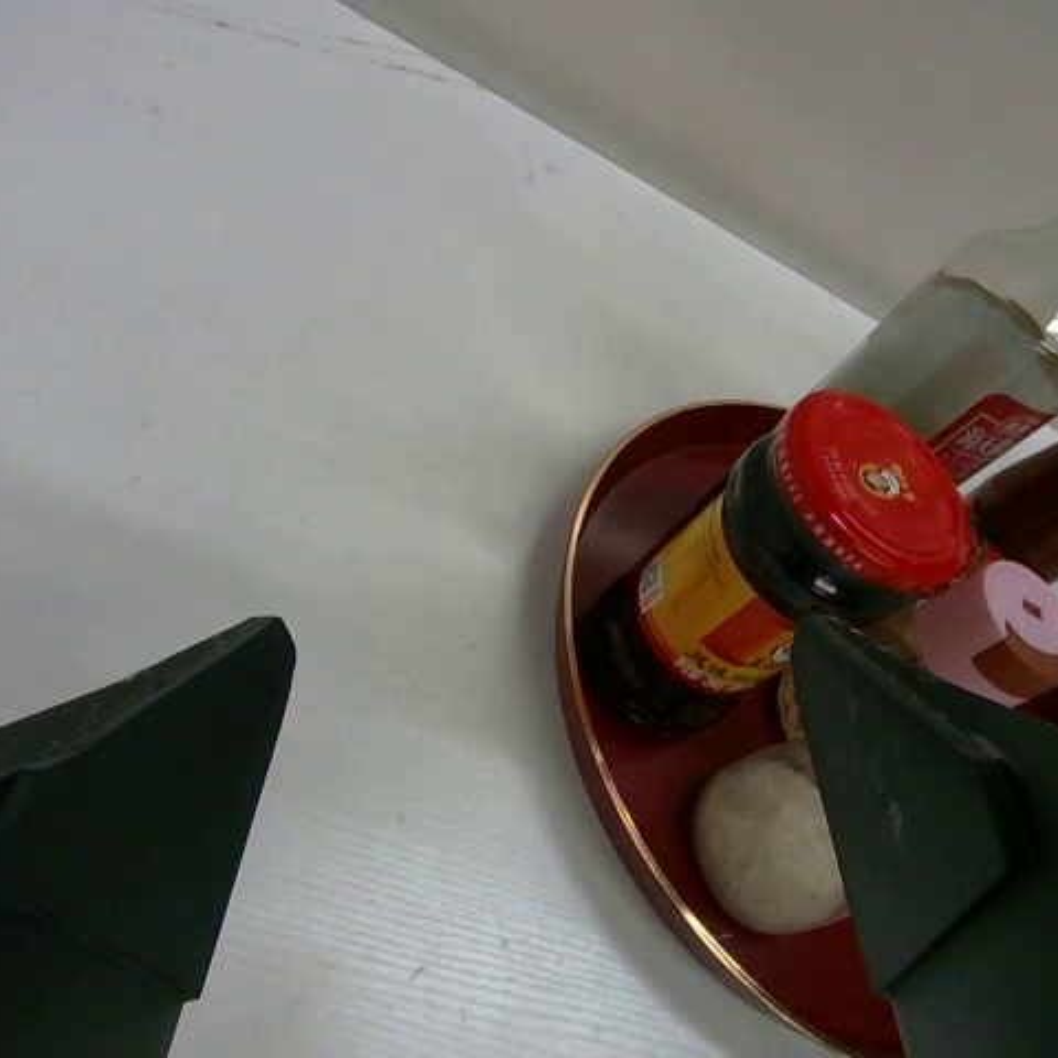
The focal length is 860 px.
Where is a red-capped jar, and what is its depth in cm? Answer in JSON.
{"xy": [838, 516], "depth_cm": 23.1}
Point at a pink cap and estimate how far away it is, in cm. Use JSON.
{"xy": [1001, 638], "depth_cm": 28.4}
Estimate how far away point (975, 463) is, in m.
0.30
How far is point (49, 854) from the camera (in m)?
0.08
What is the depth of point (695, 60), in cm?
53.2
